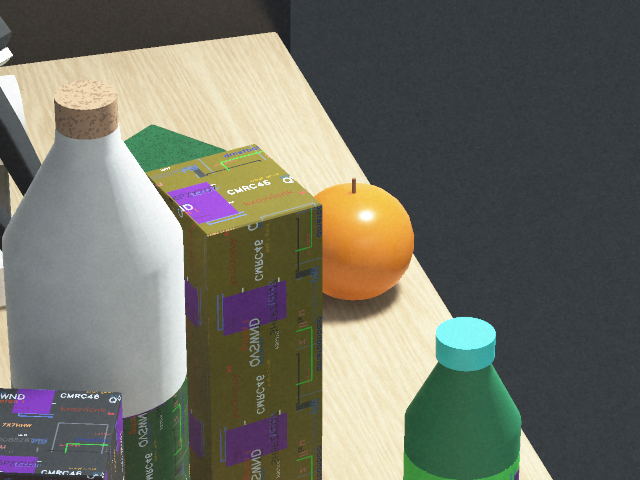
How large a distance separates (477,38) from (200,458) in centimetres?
270.4

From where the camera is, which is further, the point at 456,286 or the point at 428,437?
the point at 456,286

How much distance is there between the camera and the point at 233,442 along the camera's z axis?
148.5cm

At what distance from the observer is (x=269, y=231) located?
1431 millimetres

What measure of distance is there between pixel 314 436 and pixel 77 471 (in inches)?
11.37

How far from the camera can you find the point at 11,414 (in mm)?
1283

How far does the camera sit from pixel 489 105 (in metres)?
3.968

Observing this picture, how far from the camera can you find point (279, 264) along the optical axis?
1444 mm

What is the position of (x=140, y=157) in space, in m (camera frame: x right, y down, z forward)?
(-0.119, -0.055, 1.840)

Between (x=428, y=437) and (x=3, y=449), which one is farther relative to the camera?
(x=428, y=437)

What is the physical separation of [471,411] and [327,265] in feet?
1.077

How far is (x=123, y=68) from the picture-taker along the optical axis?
2.007m

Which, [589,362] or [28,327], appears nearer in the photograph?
[28,327]

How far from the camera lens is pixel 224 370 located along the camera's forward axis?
1459mm

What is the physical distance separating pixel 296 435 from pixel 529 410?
1.818 metres

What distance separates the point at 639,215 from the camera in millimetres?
3699

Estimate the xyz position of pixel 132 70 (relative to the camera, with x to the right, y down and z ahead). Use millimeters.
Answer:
(-136, -123, 2004)
